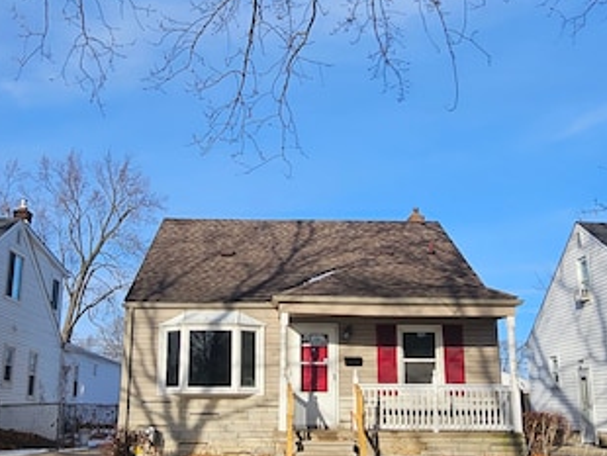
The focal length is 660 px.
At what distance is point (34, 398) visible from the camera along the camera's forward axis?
22.1 meters

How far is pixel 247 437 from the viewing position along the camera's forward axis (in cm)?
1488

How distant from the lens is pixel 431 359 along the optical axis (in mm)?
15646

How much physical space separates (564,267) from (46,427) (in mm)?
18831

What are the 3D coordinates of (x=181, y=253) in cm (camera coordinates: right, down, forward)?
(-339, 73, 1813)

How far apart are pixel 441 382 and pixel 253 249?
641 centimetres

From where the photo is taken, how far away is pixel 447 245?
62.5 ft

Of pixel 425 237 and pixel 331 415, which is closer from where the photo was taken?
pixel 331 415

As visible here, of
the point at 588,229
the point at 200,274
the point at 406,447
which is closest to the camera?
the point at 406,447

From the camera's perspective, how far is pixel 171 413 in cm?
1501

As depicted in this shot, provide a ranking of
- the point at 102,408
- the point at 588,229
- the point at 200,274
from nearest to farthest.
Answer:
the point at 200,274, the point at 588,229, the point at 102,408

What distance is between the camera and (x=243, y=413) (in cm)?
1504

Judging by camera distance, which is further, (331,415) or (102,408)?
(102,408)

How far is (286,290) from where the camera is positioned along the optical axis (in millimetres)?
15656

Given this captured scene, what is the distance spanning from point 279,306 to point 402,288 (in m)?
2.88

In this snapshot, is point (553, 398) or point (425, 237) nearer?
point (425, 237)

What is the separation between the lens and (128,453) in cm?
1374

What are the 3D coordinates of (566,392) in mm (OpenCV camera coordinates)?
(8818, 5555, 22253)

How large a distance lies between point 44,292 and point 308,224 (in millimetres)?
10176

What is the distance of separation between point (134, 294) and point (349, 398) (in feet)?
18.8

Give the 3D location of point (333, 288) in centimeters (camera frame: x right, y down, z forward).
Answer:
(68, 141, 1503)

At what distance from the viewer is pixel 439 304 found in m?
14.5

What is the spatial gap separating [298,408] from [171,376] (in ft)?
10.1
